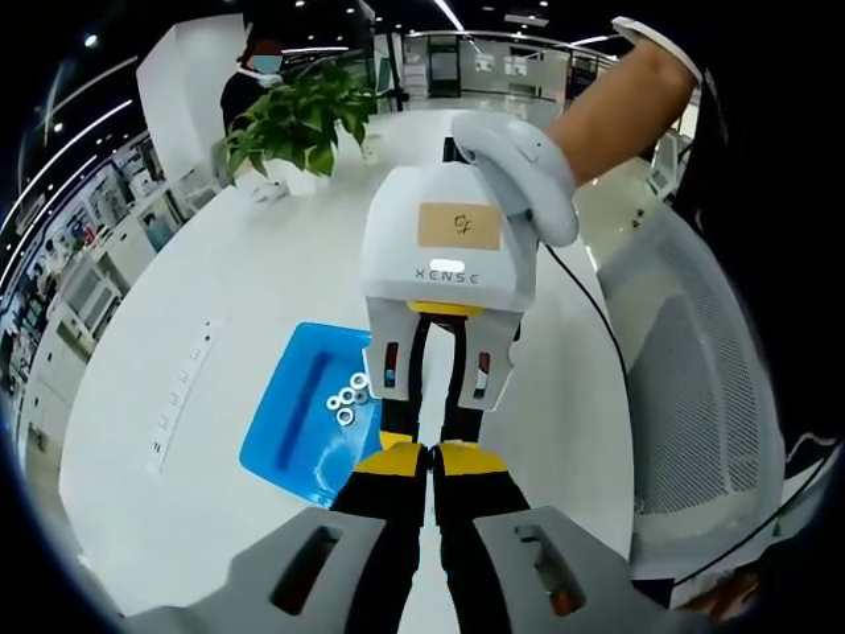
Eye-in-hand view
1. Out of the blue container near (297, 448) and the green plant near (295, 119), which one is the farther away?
The green plant.
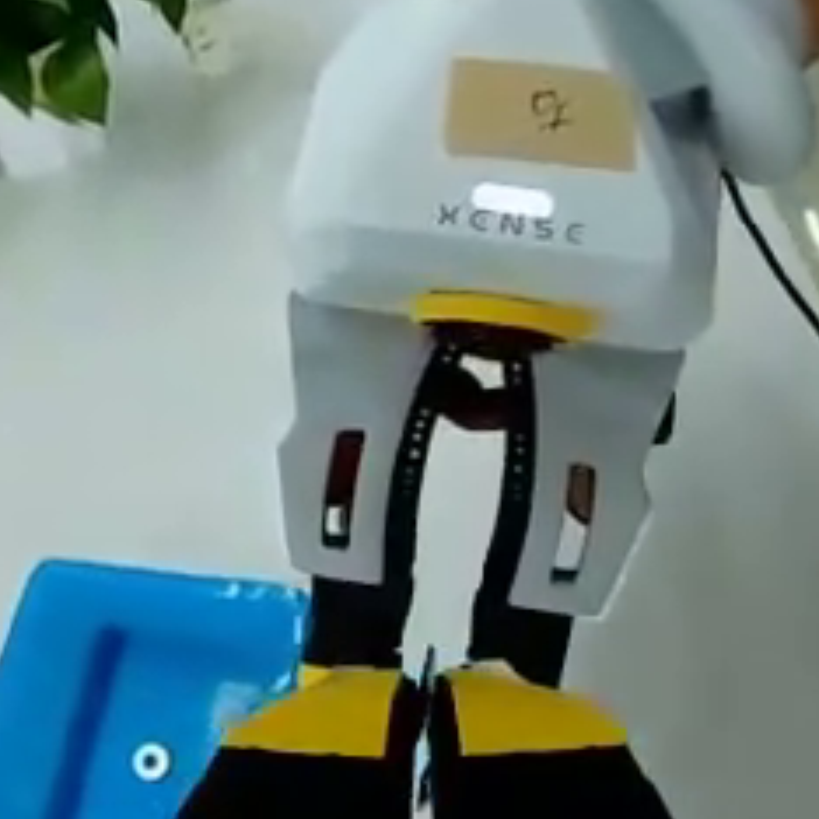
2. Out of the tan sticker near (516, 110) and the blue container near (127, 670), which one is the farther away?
The blue container.
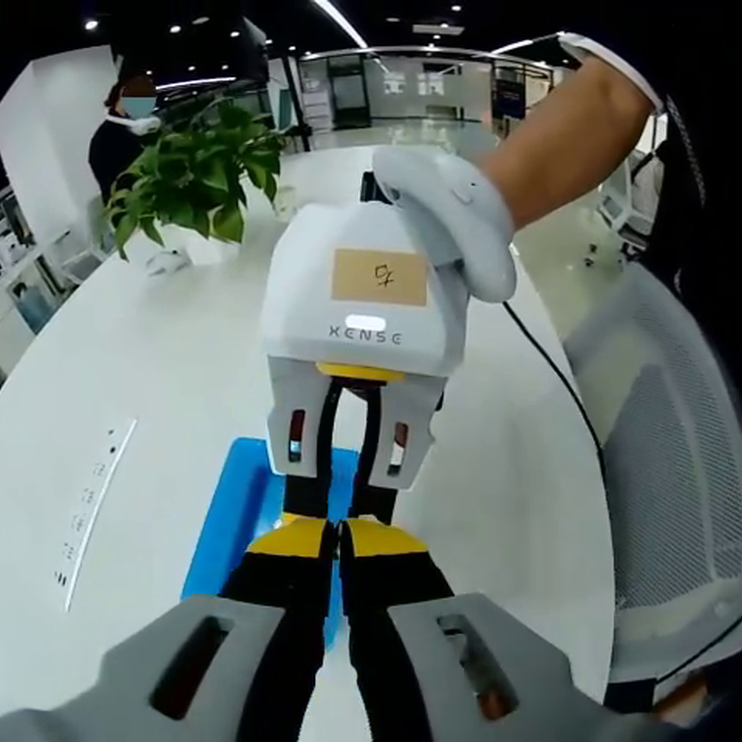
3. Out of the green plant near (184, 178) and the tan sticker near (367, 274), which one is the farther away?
The green plant.
